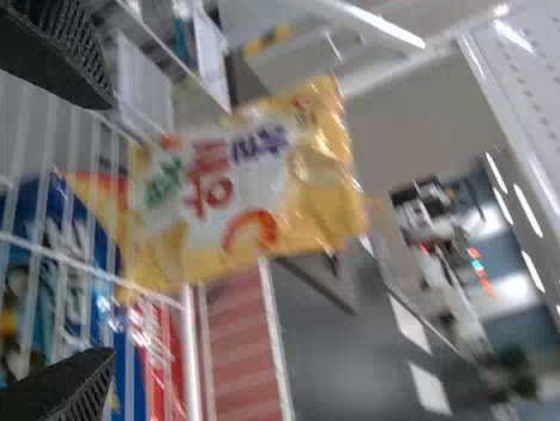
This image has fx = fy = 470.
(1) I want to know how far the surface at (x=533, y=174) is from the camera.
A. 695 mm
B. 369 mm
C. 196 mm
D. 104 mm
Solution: B
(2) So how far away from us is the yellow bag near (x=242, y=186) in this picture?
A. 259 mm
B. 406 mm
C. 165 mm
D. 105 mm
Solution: B
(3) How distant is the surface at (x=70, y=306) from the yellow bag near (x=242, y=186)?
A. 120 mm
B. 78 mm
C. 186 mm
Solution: C
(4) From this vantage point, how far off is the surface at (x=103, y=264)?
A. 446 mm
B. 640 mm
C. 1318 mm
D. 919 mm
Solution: A
